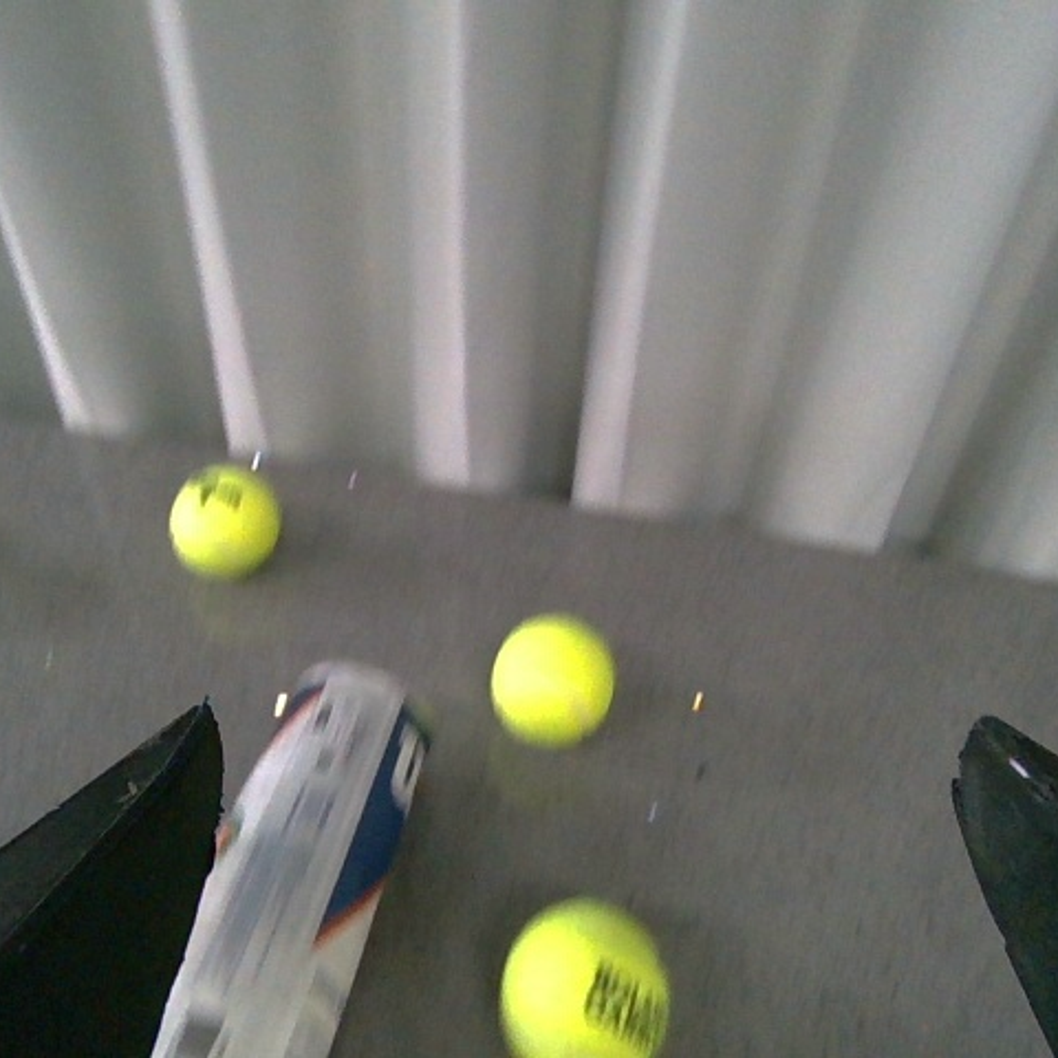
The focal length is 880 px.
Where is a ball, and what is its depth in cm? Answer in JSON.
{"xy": [585, 992], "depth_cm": 33.9}
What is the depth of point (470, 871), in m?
0.435
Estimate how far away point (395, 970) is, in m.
0.395
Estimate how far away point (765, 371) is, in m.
0.600
